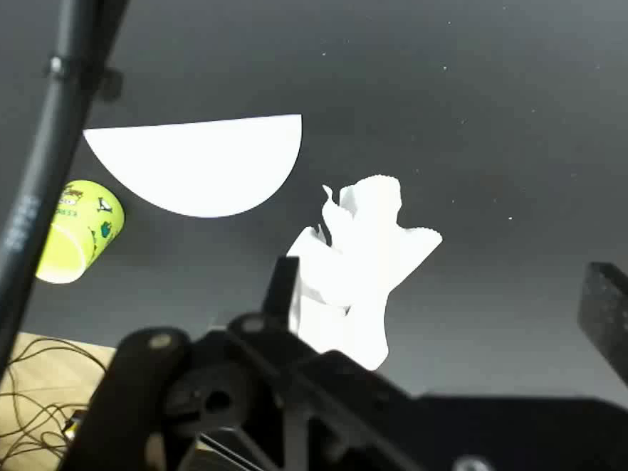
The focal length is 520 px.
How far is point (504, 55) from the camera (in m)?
0.506
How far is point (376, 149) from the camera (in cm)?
57.2
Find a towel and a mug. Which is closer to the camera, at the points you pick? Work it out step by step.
Towel: at (372, 250), depth ≈ 36.2 cm
Mug: at (90, 225), depth ≈ 59.6 cm
Depths: 36.2 < 59.6
Answer: towel
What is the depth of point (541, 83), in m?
0.516
